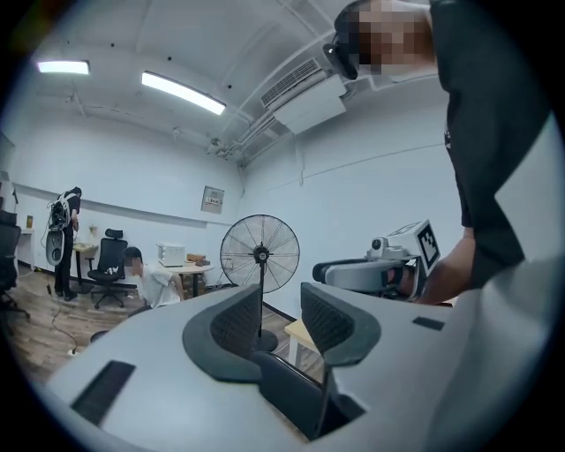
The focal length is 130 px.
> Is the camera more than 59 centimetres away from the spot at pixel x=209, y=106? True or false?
True
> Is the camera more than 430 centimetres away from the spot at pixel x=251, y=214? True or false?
False
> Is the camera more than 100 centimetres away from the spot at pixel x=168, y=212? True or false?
True
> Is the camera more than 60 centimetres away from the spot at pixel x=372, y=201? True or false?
True
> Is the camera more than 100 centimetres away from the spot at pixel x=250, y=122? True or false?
True
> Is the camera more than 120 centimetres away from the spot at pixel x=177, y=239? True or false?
True
